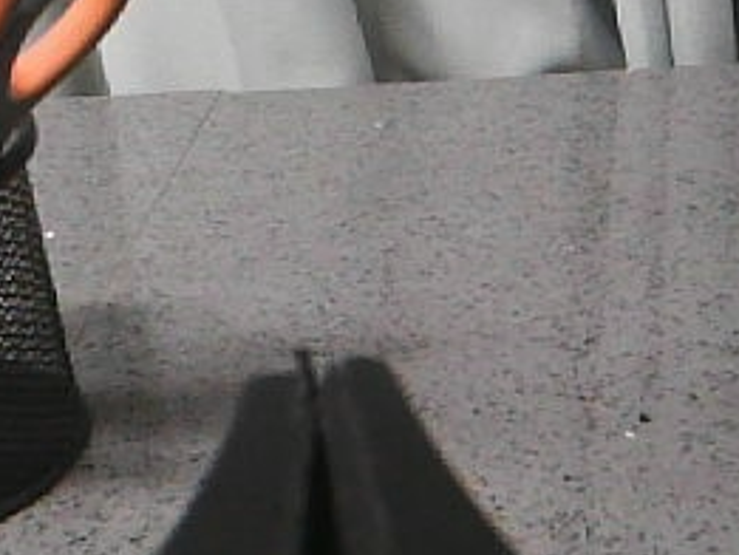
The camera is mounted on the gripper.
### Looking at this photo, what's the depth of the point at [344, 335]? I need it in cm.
44.2

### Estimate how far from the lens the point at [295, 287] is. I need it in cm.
47.3

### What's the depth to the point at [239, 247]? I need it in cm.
50.2

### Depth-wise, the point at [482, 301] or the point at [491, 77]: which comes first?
point at [482, 301]

